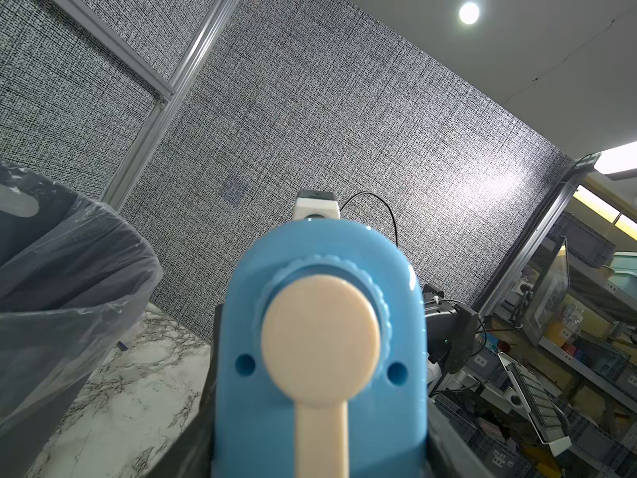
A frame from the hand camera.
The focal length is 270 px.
The lined grey trash bin at (26, 288) and the surface at (94, 406) sit about 237 millimetres from each other.
As far as I can tell, the surface at (94, 406) is 381 millimetres from the camera.
Going straight from the surface at (79, 159) to the surface at (122, 353) covers 417 millimetres.
As far as I can tell, the surface at (183, 318) is 744 millimetres from the camera.
Looking through the camera, the lined grey trash bin at (26, 288) is about 244 millimetres away.
Looking at the surface at (122, 353) and the surface at (79, 159), the one further back is the surface at (79, 159).
